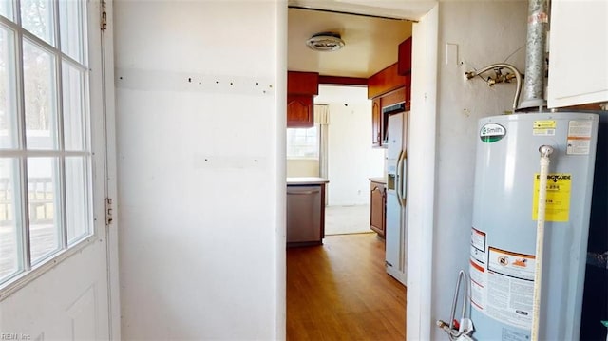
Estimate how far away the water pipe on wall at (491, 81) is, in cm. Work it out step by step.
Endpoints: (464, 72), (517, 108)
Real size ≈ 35.2 cm
Apparent size = sqrt((517 - 464)^2 + (108 - 72)^2) = 64 px
Focal length ≈ 300 px
Distance = focal length * real size / apparent size = 300 * 35.2 / 64 = 165.0 cm
